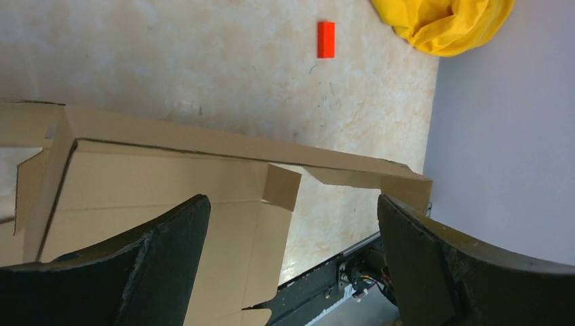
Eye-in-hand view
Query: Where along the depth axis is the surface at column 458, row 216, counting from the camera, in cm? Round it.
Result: 81
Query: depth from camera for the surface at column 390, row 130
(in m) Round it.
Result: 0.63
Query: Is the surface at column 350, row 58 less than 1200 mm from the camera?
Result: yep
